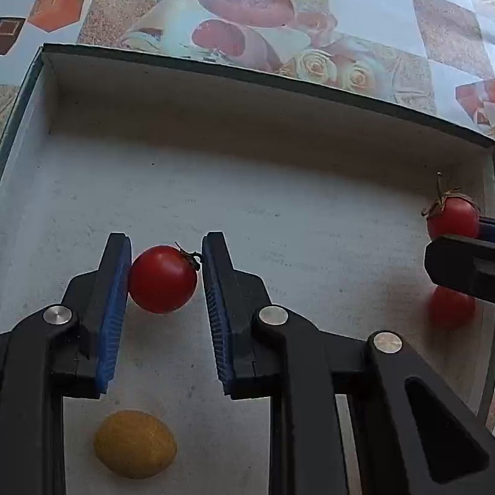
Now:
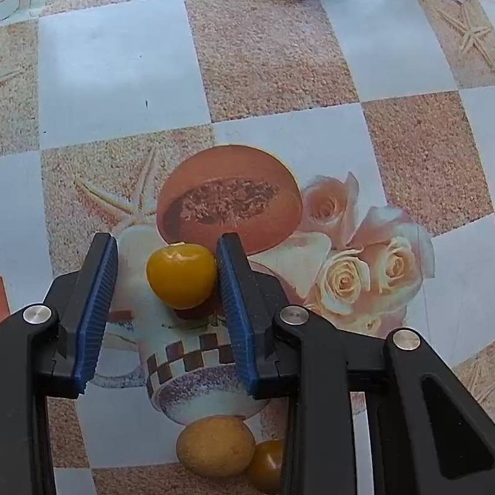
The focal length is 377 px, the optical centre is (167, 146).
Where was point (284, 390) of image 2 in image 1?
on the gripper
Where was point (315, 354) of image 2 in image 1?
on the gripper
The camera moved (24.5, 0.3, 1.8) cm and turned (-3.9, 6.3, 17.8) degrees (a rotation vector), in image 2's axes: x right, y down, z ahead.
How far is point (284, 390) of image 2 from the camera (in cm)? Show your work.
In image 1: it moves with the camera, so can't triangulate
Estimated depth ≈ 6.1 cm
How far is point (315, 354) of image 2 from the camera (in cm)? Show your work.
In image 1: it moves with the camera, so can't triangulate
Estimated depth ≈ 6.2 cm
